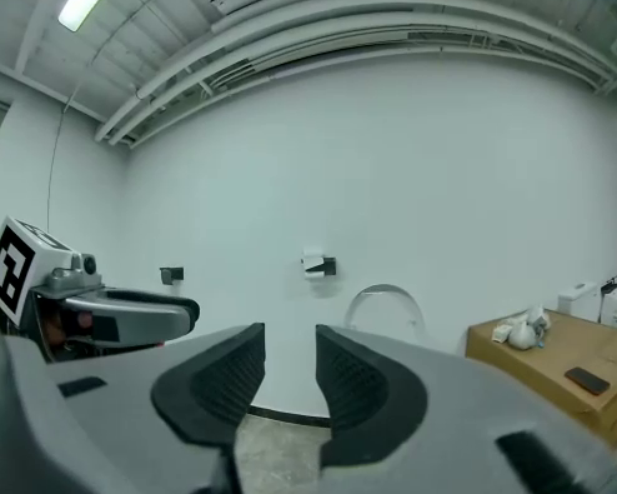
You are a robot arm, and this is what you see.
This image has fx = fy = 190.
Camera distance of the raised lid at (384, 307)? About 79.0 cm.
Give me the depth of the surface at (430, 220). About 93.3 cm.
is the surface at (236, 161) further away than 200 cm from cam
Return a boolean. False
How far from the camera would you say the surface at (311, 340) is? About 103.2 cm.
